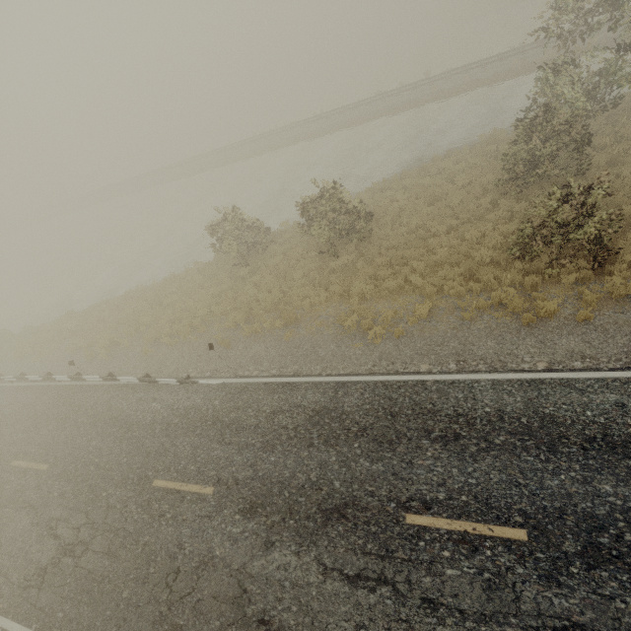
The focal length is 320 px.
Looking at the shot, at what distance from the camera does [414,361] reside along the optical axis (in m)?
9.78

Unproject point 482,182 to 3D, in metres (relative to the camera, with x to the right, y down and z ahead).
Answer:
(8.11, -6.43, 15.30)

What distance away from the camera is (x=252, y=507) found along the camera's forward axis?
26.4 feet

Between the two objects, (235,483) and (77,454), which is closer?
(235,483)

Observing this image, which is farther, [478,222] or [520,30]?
[520,30]

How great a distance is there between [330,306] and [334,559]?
27.5 feet

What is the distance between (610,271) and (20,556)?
19.6 meters

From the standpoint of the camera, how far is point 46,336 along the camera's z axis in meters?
18.9

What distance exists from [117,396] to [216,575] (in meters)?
8.60

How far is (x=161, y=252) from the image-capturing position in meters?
24.4

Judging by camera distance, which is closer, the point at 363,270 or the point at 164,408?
the point at 164,408

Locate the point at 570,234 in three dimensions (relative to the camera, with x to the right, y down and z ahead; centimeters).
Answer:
(762, -243, 943)

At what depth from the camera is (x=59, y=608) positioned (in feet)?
26.2

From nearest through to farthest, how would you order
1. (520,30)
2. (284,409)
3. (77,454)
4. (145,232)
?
(284,409) → (77,454) → (145,232) → (520,30)

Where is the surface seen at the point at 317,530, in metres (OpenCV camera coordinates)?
(0.06, 4.92, 7.21)

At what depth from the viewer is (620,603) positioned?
5094 mm

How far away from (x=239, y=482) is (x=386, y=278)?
8.91m

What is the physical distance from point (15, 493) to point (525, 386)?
1675cm

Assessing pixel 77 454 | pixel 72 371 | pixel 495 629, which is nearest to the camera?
pixel 495 629
